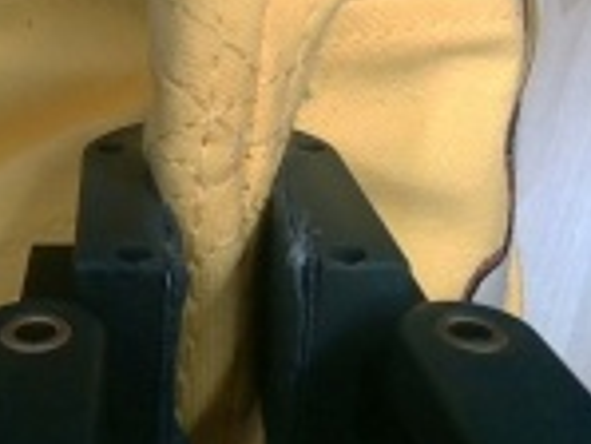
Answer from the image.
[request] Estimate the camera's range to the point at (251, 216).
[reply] I'd say 9.4 cm.
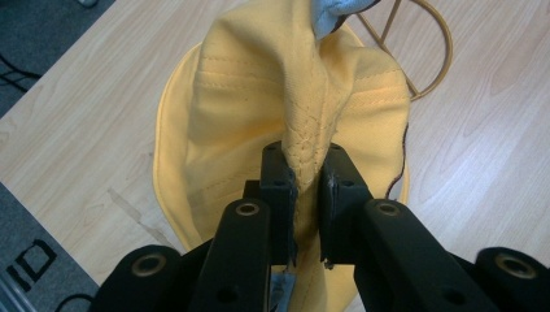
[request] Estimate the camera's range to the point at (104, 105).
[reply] I'd say 36.0 cm.
